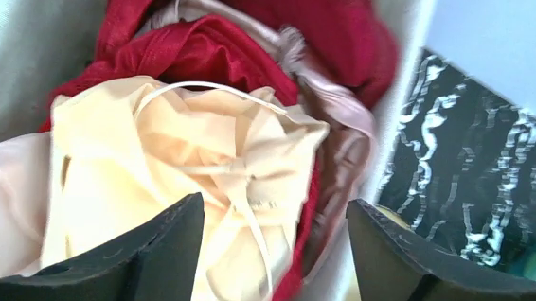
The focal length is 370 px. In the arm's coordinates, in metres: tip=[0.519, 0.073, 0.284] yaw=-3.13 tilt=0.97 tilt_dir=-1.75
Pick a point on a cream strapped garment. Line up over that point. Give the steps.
Cream strapped garment: at (169, 162)
Spot straight below the gripper: (242, 195)
Error right in the image ~ -0.046 m
Error up in the image ~ 0.020 m
Image right, in the arm's axes = (cos(yaw), sin(yaw)) = (cos(-3.13), sin(-3.13)) = (-1.000, -0.012)
Image up, in the arm's axes = (-sin(yaw), cos(yaw)) = (0.012, -1.000)
Move = error right * image right + error up * image up = -0.046 * (-1.000, -0.012) + 0.020 * (0.012, -1.000) = (0.046, -0.019) m
Goal = tip + move = (0.519, 0.073) + (0.046, -0.019) = (0.565, 0.054) m
Length of the move = sqrt(0.046**2 + (-0.019)**2) = 0.050 m
Lined up before the move (within 0.02 m)? 0.050 >= 0.02, so no
